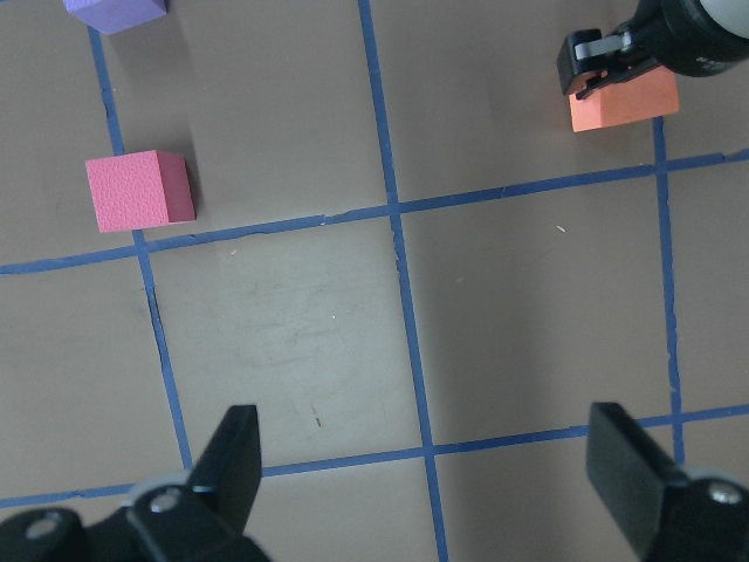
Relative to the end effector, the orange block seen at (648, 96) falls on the right.
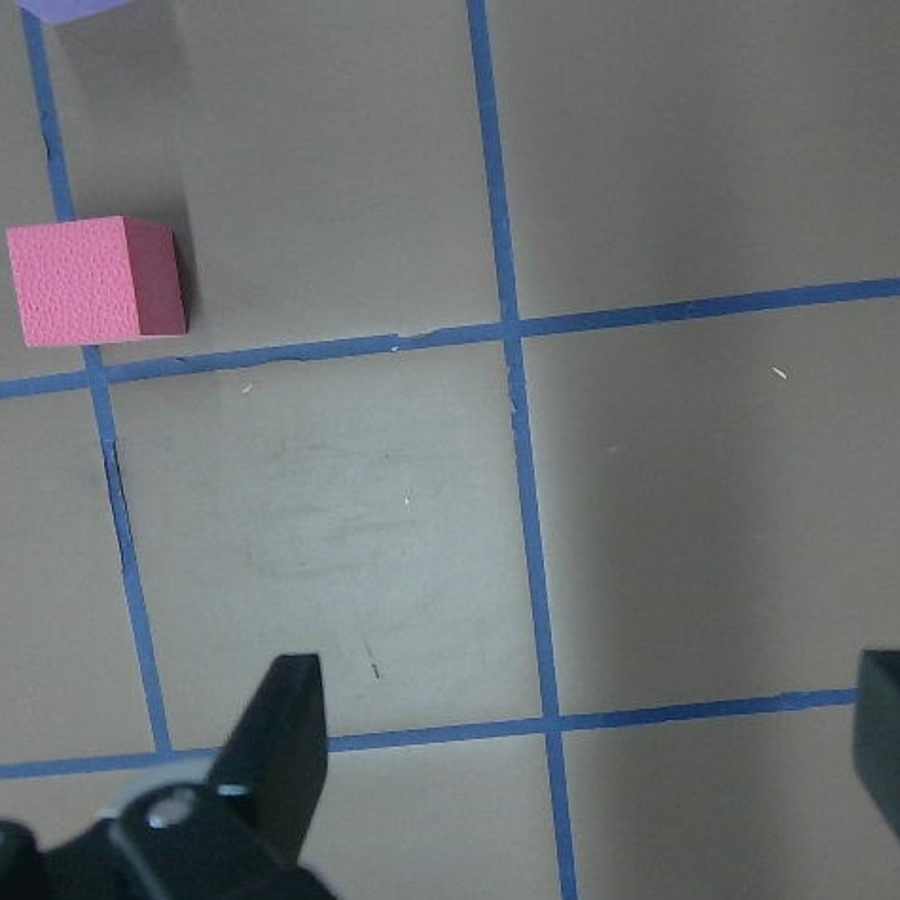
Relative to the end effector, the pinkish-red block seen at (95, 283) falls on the left.
